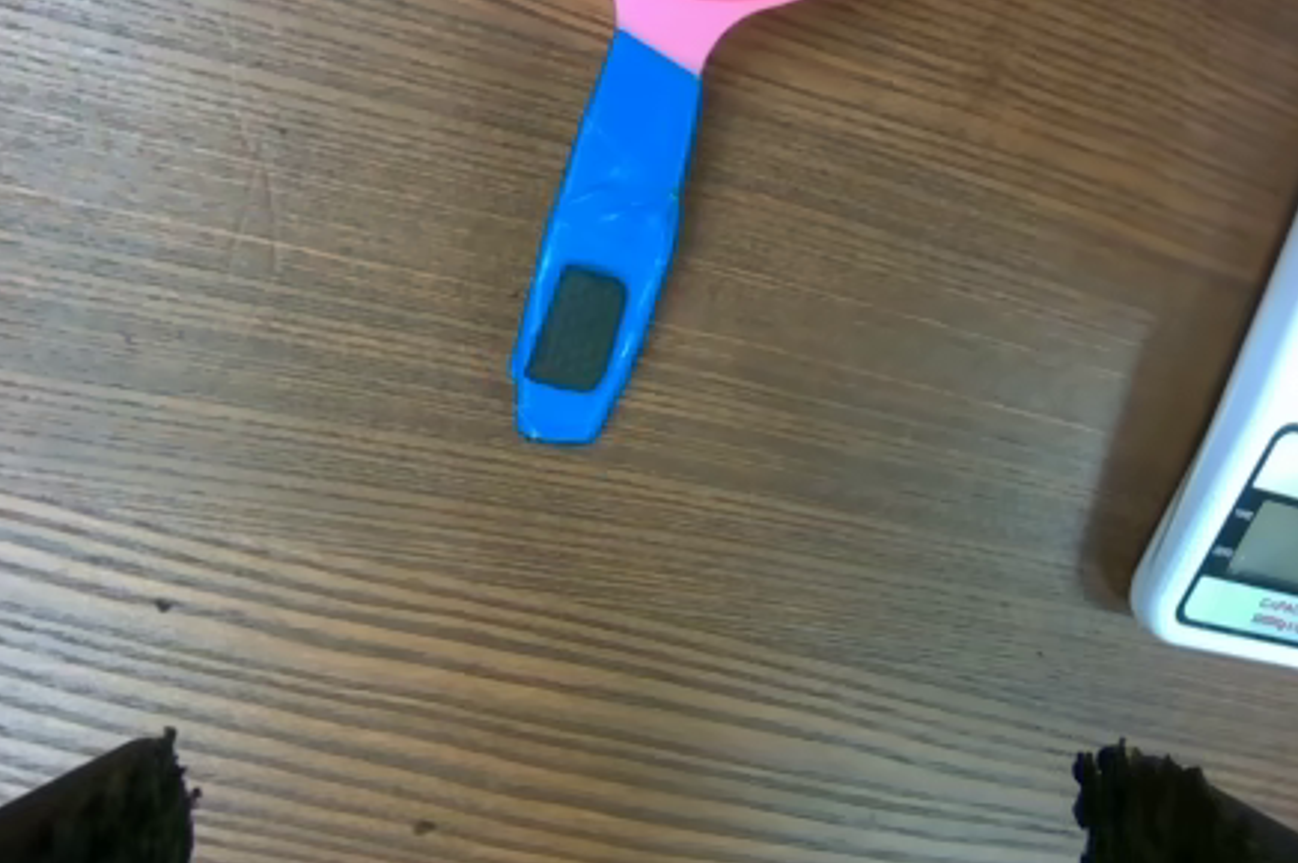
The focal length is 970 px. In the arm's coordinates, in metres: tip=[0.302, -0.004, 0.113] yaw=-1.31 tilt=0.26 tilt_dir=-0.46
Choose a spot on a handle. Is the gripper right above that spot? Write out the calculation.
Handle: at (599, 278)
Going straight down, the gripper lands at: (556, 465)
Offset right in the image ~ 0.008 m
Offset up in the image ~ 0.042 m
Image right, in the arm's axes = (cos(yaw), sin(yaw)) = (cos(-1.31), sin(-1.31)) = (0.258, -0.966)
Image up, in the arm's axes = (-sin(yaw), cos(yaw)) = (0.966, 0.258)
Move = offset right * image right + offset up * image up = 0.008 * (0.258, -0.966) + 0.042 * (0.966, 0.258) = (0.043, 0.003) m
New position = tip + move = (0.302, -0.004) + (0.043, 0.003) = (0.345, -0.001) m
Length of the move = sqrt(0.043**2 + 0.003**2) = 0.043 m
Lined up (within 0.02 m)? 0.043 >= 0.02, so no
